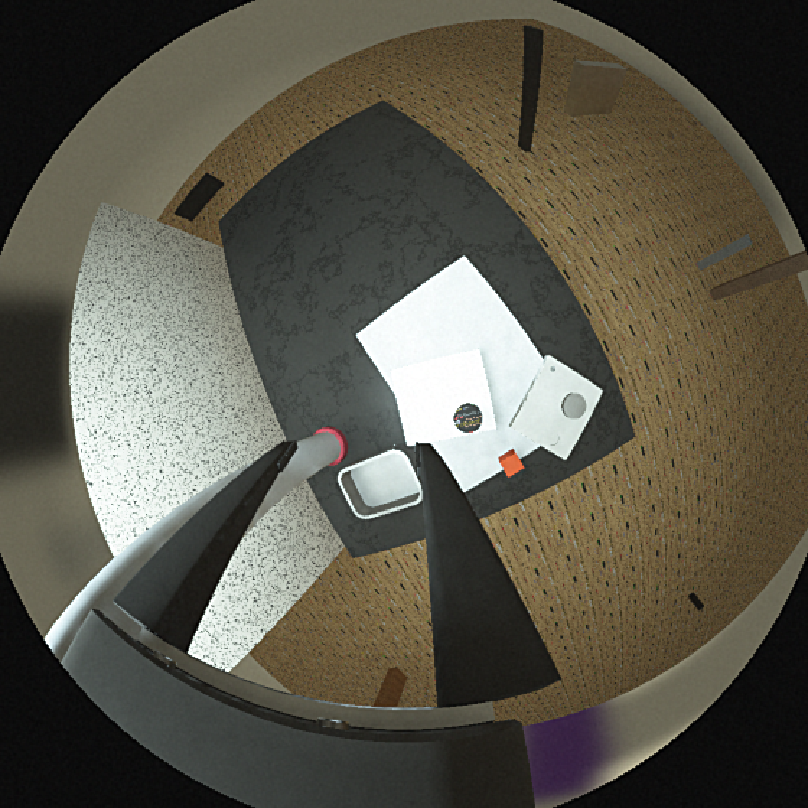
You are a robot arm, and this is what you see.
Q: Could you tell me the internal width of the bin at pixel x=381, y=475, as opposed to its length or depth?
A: 11cm
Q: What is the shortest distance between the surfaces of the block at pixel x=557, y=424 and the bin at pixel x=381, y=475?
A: 20cm
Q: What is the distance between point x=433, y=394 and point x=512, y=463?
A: 20cm
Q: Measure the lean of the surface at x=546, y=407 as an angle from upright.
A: 90 degrees
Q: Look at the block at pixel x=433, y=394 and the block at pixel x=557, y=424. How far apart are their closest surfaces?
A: 3cm
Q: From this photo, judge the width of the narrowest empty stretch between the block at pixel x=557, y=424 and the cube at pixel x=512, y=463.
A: 3cm
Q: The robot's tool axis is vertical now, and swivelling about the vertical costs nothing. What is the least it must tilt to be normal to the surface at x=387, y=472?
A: 0 degrees
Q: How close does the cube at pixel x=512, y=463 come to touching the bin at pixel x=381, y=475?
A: 16cm
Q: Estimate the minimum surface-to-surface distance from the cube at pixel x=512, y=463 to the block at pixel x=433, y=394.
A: 6cm
